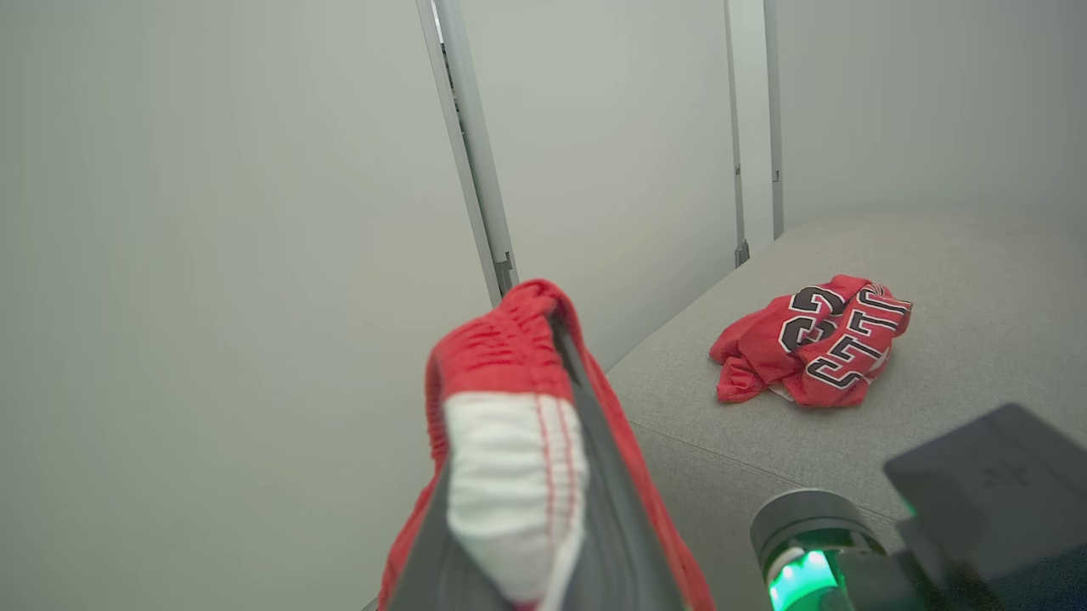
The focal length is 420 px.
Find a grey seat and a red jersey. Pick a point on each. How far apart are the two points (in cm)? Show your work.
Grey seat: pixel (934, 398), depth ≈ 38.6 cm
Red jersey: pixel (814, 340), depth ≈ 42.6 cm
Offset across the image ≈ 10.9 cm
Depth offset = 42.6 - 38.6 = 4.0 cm
Total distance = sqrt(offset across the image^2 + depth offset^2) = sqrt(10.9^2 + 4.0^2) = 11.6 cm
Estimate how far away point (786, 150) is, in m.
1.31
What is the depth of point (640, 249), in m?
1.07
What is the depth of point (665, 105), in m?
1.08
